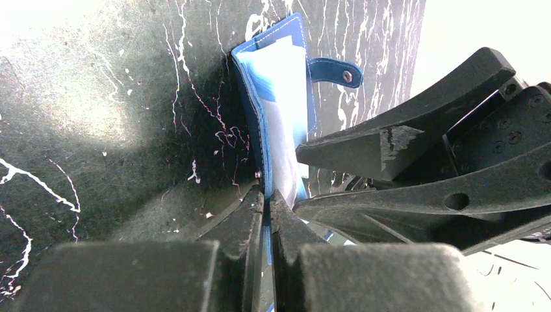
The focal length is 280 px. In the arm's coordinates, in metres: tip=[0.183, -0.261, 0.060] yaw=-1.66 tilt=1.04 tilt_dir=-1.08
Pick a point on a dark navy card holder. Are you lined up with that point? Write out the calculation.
Dark navy card holder: pixel (337, 71)
Going straight down, the gripper lands at: (204, 171)
Offset right in the picture ≈ 0.116 m
Offset up in the picture ≈ 0.053 m
Picture right, in the arm's axes = (cos(yaw), sin(yaw)) = (cos(-1.66), sin(-1.66)) = (-0.089, -0.996)
Picture up, in the arm's axes = (-sin(yaw), cos(yaw)) = (0.996, -0.089)
Move = offset right × picture right + offset up × picture up = 0.116 × (-0.089, -0.996) + 0.053 × (0.996, -0.089) = (0.042, -0.120) m
New position = tip + move = (0.183, -0.261) + (0.042, -0.120) = (0.225, -0.381) m
Length of the move = √(0.042² + (-0.120)²) = 0.127 m
Lined up (within 0.02 m)? 0.127 ≥ 0.02, so no
